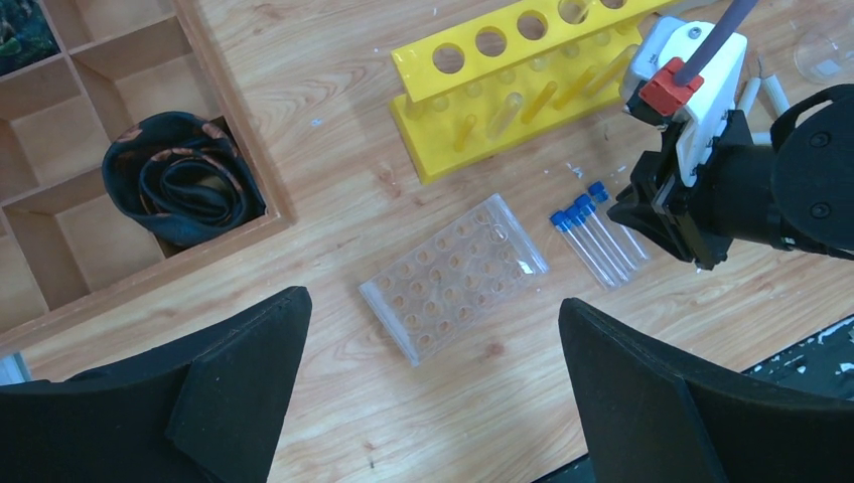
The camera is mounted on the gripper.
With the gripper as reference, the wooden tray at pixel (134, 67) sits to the left.
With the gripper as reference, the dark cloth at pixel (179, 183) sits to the left.
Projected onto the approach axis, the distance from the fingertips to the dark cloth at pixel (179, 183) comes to 5.9 inches.
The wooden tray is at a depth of 13.8 inches.
